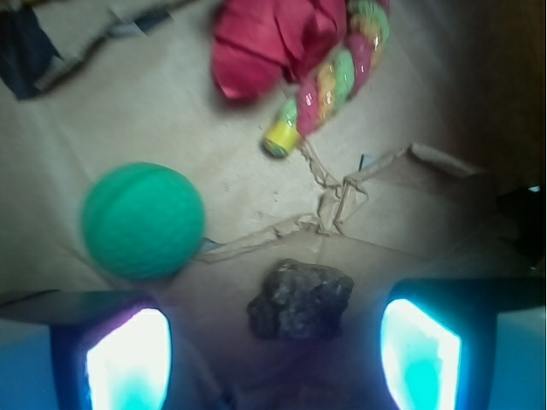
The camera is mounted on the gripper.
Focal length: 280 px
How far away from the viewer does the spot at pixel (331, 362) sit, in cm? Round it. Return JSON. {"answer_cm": 12}
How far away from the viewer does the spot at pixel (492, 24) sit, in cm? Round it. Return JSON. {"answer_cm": 11}
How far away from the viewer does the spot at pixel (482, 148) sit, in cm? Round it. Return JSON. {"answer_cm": 13}
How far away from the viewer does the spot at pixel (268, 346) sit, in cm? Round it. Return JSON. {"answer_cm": 12}
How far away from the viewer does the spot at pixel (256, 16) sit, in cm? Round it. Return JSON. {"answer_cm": 9}
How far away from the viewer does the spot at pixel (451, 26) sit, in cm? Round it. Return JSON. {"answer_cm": 13}
